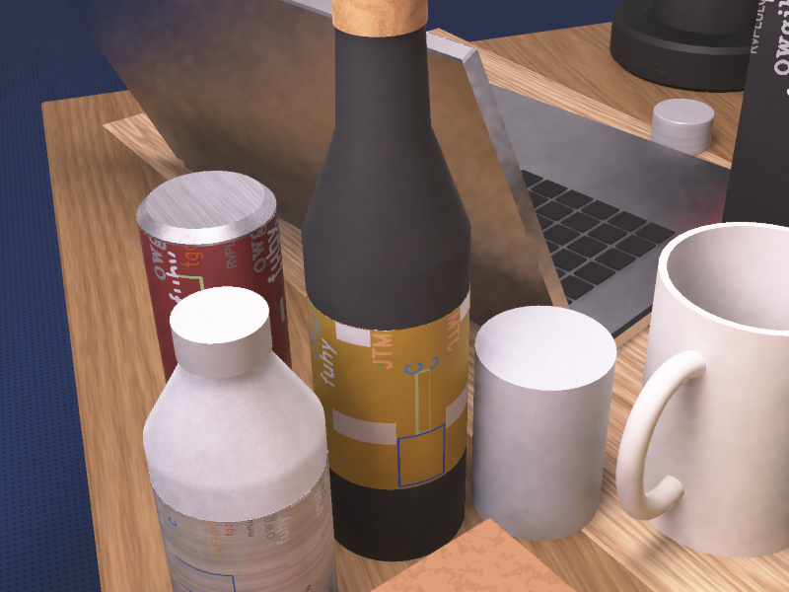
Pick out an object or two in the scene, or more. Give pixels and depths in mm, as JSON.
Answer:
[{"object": "cylinder", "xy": [682, 125], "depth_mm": 710}, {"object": "bottle", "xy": [389, 294], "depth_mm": 366}]

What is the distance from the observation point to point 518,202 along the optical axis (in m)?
0.432

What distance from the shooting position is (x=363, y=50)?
1.097ft

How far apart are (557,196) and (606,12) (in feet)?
7.069

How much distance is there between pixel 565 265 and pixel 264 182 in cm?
17.9

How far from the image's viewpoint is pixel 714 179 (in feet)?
2.203

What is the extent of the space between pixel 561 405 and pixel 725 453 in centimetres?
6.4

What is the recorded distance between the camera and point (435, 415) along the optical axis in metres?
0.402

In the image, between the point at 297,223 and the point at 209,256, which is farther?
the point at 297,223

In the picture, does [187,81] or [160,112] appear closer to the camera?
[187,81]

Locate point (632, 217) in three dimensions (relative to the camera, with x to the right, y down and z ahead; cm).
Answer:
(13.8, -4.5, 63.3)

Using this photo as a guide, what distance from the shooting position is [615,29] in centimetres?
84.1

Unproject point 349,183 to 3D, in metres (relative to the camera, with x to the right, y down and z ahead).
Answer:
(-0.015, -0.037, 0.356)

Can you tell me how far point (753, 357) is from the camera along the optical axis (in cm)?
38.2

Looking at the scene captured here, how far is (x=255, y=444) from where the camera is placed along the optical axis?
0.334 m

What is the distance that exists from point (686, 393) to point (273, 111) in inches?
9.66

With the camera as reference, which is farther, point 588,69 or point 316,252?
point 588,69

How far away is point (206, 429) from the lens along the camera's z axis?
0.332m
